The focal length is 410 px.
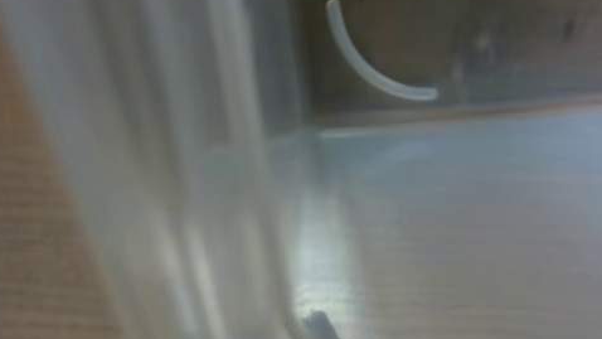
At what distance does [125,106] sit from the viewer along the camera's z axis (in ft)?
0.368

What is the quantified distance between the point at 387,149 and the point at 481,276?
5.8 centimetres

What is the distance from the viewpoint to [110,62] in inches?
4.26

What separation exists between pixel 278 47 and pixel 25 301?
11.7 centimetres

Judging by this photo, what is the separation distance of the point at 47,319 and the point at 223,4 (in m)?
0.118

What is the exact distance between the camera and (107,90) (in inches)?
4.35

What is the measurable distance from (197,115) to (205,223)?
34 mm

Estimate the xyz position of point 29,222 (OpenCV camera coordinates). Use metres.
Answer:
(-0.083, 0.016, 0.121)

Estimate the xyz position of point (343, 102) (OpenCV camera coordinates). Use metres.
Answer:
(0.012, -0.018, 0.116)

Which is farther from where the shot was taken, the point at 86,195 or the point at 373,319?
the point at 373,319

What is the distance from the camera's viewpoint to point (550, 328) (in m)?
0.146

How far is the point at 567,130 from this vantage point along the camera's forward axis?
0.399 ft

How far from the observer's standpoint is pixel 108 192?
11.9cm

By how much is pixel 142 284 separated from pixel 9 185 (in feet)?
0.162

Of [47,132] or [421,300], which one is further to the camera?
[421,300]

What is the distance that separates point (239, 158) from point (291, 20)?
40mm

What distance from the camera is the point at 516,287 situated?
0.459 ft

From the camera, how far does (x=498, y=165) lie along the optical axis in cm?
12.5

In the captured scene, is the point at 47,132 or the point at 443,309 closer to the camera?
the point at 47,132

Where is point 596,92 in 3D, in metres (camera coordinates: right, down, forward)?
(0.084, -0.022, 0.119)

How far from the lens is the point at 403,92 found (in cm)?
11.6
